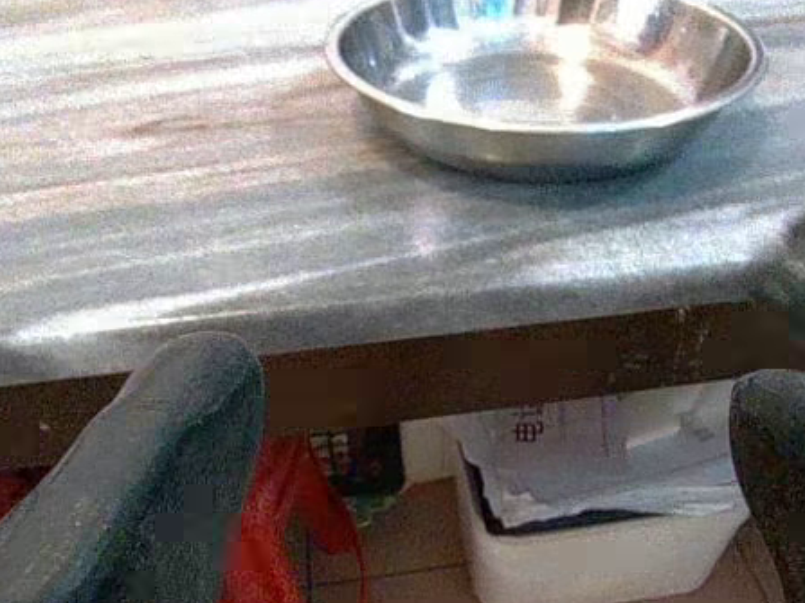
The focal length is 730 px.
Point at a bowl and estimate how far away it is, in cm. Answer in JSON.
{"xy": [508, 78], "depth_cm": 29.0}
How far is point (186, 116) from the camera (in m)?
0.29
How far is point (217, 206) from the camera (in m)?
0.24
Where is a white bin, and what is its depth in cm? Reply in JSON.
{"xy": [642, 557], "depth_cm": 80.8}
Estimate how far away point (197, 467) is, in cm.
7.5
